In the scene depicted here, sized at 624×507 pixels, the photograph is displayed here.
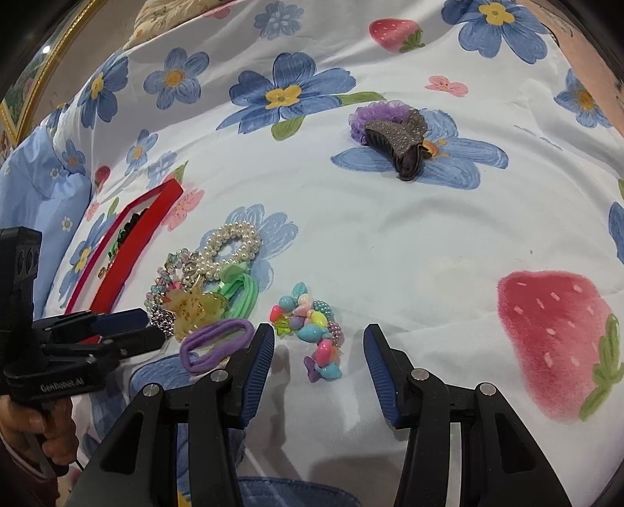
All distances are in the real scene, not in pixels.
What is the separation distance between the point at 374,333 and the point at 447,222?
0.099 metres

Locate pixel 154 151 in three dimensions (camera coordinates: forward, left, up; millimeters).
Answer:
(451, 410, 292)

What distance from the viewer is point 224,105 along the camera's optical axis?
1.396ft

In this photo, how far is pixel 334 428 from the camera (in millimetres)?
87

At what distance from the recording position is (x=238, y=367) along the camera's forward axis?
8.3cm

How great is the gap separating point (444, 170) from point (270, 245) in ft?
0.530

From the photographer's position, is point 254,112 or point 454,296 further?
point 254,112

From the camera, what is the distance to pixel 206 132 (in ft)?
1.358

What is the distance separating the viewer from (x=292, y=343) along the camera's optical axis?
132mm

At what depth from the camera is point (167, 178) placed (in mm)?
378

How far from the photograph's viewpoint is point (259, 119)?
36.4cm

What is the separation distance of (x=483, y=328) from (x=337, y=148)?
0.230m

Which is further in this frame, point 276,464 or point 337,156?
point 337,156

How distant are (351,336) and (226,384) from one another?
0.070 metres

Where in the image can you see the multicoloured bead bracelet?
(314, 332)

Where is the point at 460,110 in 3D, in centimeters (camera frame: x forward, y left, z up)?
(24.0, -20.4, 22.1)

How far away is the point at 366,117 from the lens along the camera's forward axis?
0.231m

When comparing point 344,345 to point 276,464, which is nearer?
point 276,464
